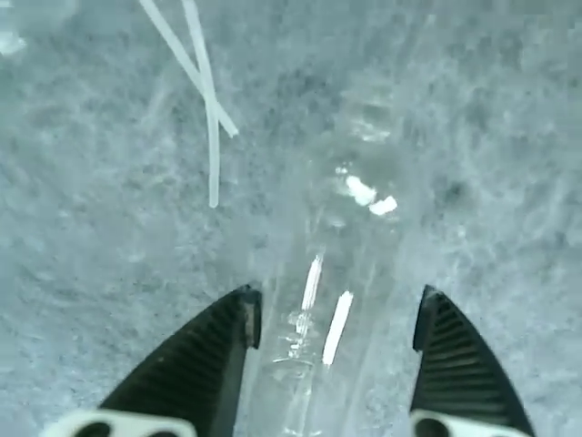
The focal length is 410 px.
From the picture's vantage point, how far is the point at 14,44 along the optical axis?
4.75 inches

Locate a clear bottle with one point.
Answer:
(338,245)

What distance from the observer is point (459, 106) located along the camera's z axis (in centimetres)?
12.4

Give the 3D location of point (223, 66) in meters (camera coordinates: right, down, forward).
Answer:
(-0.023, -0.045, 0.122)

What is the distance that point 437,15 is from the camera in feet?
0.37

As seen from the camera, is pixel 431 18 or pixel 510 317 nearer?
pixel 431 18

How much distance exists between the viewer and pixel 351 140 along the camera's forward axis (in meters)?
0.13

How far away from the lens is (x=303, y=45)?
11.9 centimetres

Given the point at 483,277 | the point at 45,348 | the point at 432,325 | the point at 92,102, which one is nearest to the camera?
the point at 432,325

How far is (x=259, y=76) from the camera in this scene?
4.85 inches

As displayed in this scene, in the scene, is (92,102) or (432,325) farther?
(92,102)

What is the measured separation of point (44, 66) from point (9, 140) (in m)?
0.03

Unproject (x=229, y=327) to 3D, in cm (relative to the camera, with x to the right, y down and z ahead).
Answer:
(-1.8, 2.8, 10.4)

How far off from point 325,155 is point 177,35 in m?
0.06

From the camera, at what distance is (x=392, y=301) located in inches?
6.15

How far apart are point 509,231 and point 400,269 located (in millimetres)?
39

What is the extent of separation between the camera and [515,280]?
0.15m

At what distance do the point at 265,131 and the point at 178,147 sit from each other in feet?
0.10
